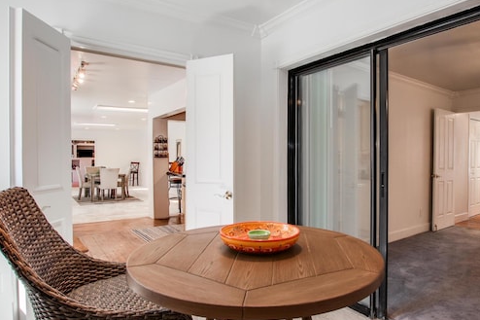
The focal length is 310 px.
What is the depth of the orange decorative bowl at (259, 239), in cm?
121.4
